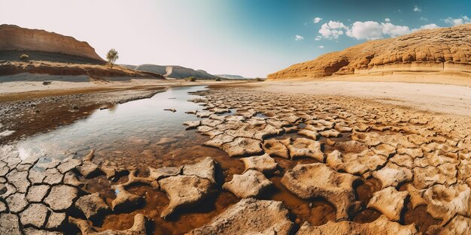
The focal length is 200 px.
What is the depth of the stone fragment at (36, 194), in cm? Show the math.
Endpoints: (27, 192), (48, 192)
Real size: about 23.6 cm
Size in the image = 48 - 27 = 21 px
Depth = focal length * real size / size in the image = 200 * 23.6 / 21 = 224.8 cm
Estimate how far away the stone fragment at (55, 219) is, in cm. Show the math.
Endpoints: (45, 227), (65, 213)
Real size: about 23.4 cm
Size in the image = sqrt((65 - 45)^2 + (227 - 213)^2) = 24 px
Depth = focal length * real size / size in the image = 200 * 23.4 / 24 = 195.0 cm
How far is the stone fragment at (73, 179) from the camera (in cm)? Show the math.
Endpoints: (63, 178), (83, 183)
Real size: about 27.4 cm
Size in the image = sqrt((83 - 63)^2 + (183 - 178)^2) = 21 px
Depth = focal length * real size / size in the image = 200 * 27.4 / 21 = 261.0 cm
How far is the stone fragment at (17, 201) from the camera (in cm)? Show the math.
Endpoints: (7, 206), (26, 199)
Real size: about 21.4 cm
Size in the image = sqrt((26 - 7)^2 + (206 - 199)^2) = 20 px
Depth = focal length * real size / size in the image = 200 * 21.4 / 20 = 214.0 cm
